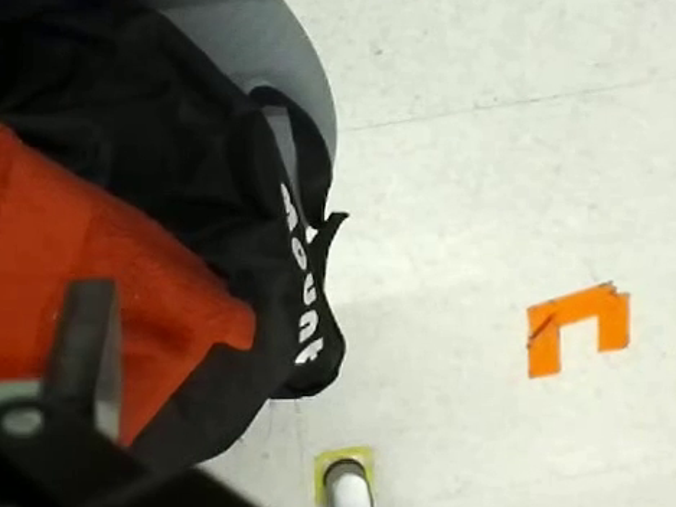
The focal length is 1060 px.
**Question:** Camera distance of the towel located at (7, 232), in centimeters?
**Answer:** roughly 57.9 centimeters

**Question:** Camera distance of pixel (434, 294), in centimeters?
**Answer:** roughly 155.3 centimeters

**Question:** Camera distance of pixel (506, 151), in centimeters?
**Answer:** roughly 148.7 centimeters

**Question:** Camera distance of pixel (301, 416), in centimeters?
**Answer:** roughly 158.7 centimeters

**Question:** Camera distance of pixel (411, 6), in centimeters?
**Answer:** roughly 137.2 centimeters

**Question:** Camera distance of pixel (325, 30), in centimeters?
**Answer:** roughly 135.9 centimeters

